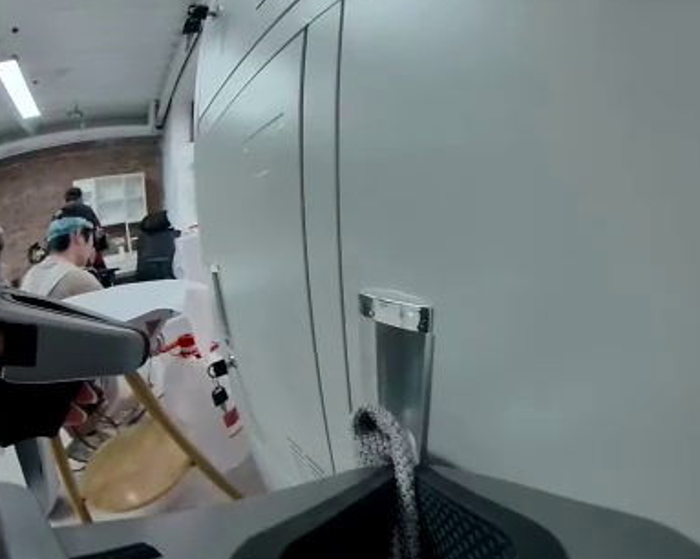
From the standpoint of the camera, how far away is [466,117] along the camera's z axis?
7.9cm

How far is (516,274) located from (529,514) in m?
0.068

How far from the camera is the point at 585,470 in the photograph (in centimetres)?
5.6

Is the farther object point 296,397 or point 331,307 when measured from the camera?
point 296,397

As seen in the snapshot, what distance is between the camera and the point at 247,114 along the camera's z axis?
0.667 feet

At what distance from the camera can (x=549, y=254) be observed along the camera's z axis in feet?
0.214

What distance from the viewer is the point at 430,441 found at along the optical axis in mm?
109

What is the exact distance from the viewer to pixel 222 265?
0.306 metres

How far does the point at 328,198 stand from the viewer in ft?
0.456

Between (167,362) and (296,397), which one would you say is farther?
(167,362)

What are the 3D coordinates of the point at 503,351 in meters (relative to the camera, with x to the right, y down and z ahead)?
(0.050, 0.023, 0.079)

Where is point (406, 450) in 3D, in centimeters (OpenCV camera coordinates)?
(2.0, 6.7, 9.4)

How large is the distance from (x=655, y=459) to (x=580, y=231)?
0.245 feet

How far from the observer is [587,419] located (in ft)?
0.187

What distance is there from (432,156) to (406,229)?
28 millimetres

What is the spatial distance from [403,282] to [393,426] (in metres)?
0.060

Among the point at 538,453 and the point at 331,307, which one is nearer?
the point at 538,453
